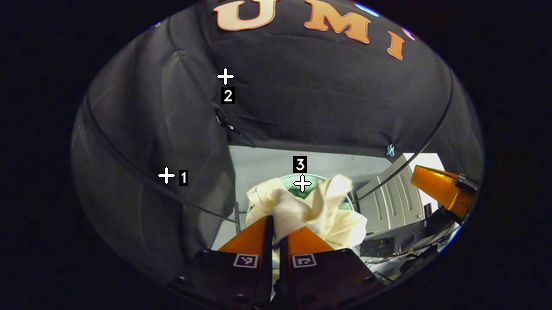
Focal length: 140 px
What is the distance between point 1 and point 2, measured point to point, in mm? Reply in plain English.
Taking depth into account, point 1 and point 2 are 695mm apart.
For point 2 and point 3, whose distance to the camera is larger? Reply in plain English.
Of point 2 and point 3, the camera is farther from point 2.
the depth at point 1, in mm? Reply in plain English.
Point 1 sits 524mm from the camera.
